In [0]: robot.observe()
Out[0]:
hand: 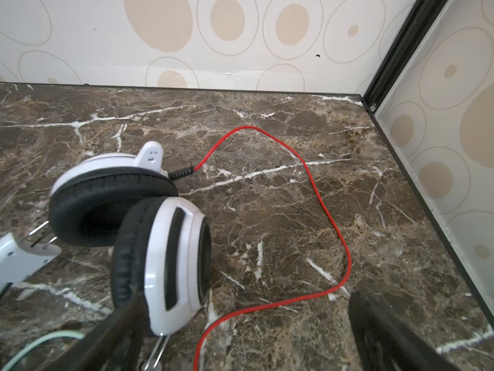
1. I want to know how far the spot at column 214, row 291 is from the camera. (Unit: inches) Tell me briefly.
The spot at column 214, row 291 sits about 8.3 inches away.
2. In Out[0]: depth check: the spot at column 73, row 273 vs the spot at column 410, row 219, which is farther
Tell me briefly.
Farther: the spot at column 410, row 219
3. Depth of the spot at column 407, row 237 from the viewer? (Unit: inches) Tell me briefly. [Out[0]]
I'd estimate 10.1 inches.
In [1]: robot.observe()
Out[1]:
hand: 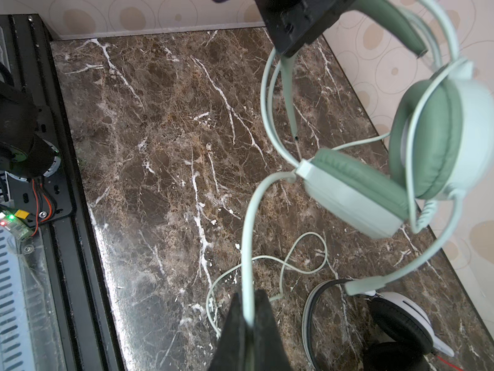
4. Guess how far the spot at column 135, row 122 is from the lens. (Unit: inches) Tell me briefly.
16.5 inches or so.
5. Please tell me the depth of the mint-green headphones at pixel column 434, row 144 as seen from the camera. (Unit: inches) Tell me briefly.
Approximately 6.2 inches.
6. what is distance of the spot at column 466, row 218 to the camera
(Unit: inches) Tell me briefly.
About 19.4 inches from the camera.
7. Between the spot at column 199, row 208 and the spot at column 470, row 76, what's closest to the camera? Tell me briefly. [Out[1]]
Pretty sure it's the spot at column 470, row 76.
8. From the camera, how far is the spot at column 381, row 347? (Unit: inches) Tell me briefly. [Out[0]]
Depth: 2.9 inches.
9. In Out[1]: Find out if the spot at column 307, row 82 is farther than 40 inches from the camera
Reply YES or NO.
NO
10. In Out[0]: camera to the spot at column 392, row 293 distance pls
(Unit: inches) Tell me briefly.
Maybe 8.6 inches.
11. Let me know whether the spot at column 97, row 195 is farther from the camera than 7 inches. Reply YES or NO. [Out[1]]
YES
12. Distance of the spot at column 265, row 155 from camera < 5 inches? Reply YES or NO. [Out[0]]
NO
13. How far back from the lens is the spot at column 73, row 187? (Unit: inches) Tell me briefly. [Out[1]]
That's 14.1 inches.
